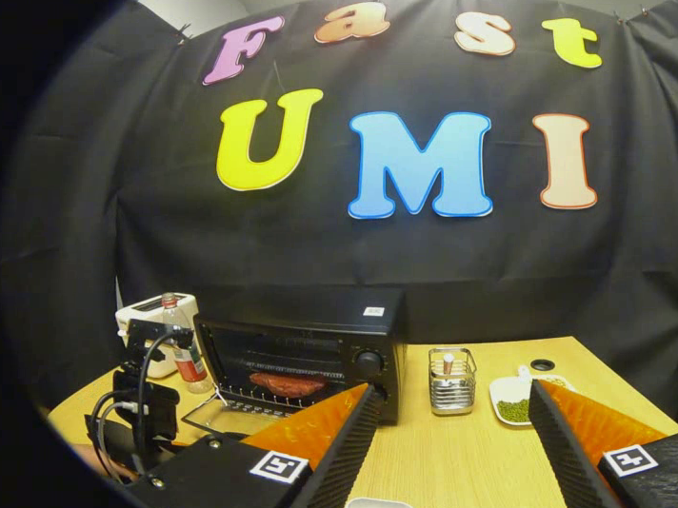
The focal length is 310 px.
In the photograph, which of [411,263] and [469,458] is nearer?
[469,458]

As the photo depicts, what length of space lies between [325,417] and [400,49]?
93.8 centimetres

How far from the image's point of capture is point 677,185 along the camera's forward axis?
0.44m

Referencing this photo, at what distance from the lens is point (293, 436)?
98 mm

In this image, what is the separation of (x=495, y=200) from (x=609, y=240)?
0.34 meters

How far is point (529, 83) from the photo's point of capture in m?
0.59

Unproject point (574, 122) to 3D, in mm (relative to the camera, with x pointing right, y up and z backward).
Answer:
(577, 417, -556)

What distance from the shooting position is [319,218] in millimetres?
766

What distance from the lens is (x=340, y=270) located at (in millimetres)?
761

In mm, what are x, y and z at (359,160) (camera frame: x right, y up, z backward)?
(39, 260, -727)

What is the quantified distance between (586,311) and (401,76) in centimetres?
87.1

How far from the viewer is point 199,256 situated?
0.87 metres

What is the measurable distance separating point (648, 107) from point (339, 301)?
106.0 cm

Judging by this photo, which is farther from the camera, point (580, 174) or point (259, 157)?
point (259, 157)

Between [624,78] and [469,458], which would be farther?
[624,78]

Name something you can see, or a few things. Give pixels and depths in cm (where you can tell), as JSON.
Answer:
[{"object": "meat", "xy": [287, 383], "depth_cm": 45.3}, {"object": "oven", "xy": [310, 341]}]

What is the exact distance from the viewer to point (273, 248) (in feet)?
2.65

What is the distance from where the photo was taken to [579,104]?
1.798ft
